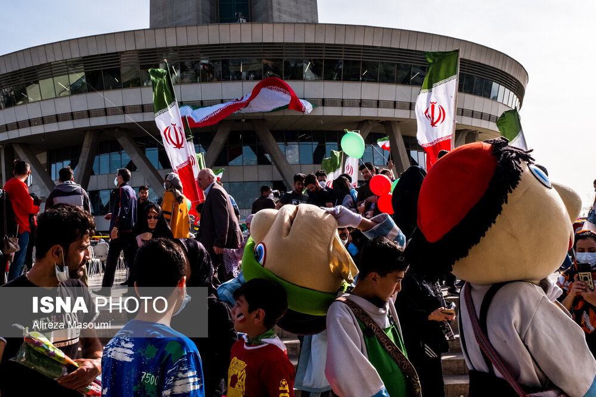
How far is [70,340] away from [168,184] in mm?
4684

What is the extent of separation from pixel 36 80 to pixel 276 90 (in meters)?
14.7

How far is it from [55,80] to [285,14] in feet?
63.1

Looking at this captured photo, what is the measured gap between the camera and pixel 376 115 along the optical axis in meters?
29.4

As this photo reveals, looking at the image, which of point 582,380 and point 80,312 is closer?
point 582,380

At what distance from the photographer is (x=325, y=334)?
10.3 ft

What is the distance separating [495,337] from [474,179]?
24.1 inches

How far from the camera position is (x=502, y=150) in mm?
2029

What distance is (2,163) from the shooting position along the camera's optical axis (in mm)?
33188

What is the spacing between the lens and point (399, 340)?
249 cm

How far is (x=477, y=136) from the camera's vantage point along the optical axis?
34.3m

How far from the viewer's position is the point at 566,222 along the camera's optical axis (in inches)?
79.9

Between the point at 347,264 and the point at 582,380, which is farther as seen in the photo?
the point at 347,264

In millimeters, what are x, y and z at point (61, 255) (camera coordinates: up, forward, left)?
(-273, 2379, 1130)

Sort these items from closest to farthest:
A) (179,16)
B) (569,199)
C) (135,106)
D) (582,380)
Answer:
1. (582,380)
2. (569,199)
3. (135,106)
4. (179,16)

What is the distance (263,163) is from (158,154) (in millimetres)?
6711

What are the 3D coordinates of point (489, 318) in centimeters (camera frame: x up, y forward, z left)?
(-46, 194, -74)

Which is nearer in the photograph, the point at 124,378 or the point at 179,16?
the point at 124,378

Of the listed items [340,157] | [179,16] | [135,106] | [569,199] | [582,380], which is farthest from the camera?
[179,16]

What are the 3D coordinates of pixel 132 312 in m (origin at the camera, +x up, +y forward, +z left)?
(-0.61, 2.66, 0.88)

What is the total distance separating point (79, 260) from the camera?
7.96 feet

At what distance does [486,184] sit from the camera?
1.97m

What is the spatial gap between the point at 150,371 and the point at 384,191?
5234mm
